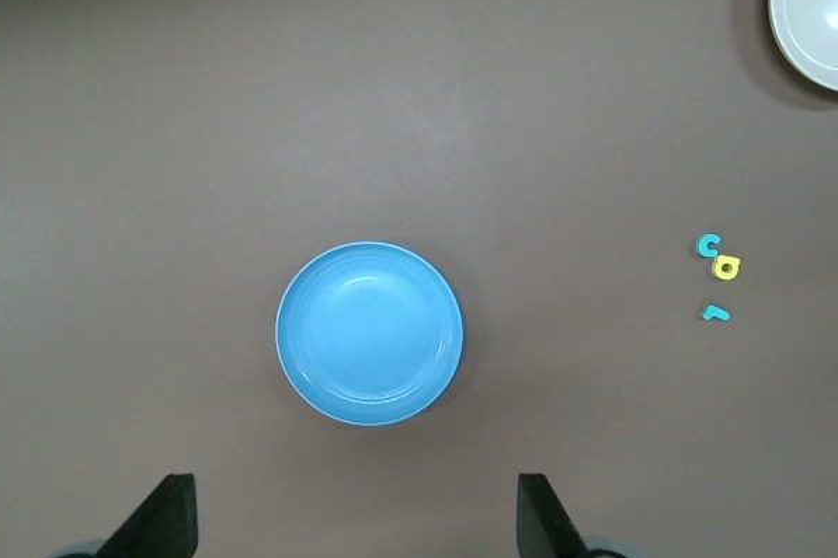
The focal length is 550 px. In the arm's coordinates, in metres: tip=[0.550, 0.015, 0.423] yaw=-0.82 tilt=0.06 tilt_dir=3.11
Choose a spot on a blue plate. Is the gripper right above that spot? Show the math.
Blue plate: pixel (368, 316)
Going straight down, the gripper lands at: (401, 284)
Error right in the image ≈ -0.036 m
Error up in the image ≈ -0.033 m
Image right, in the arm's axes = (cos(yaw), sin(yaw)) = (cos(-0.82), sin(-0.82)) = (0.682, -0.731)
Image up, in the arm's axes = (-sin(yaw), cos(yaw)) = (0.731, 0.682)
Move = error right * image right + error up * image up = -0.036 * (0.682, -0.731) + (-0.033) * (0.731, 0.682) = (-0.049, 0.004) m
New position = tip + move = (0.550, 0.015) + (-0.049, 0.004) = (0.501, 0.019) m
Length of the move = sqrt((-0.049)^2 + 0.004^2) = 0.049 m
Lined up (within 0.02 m)? 0.049 >= 0.02, so no
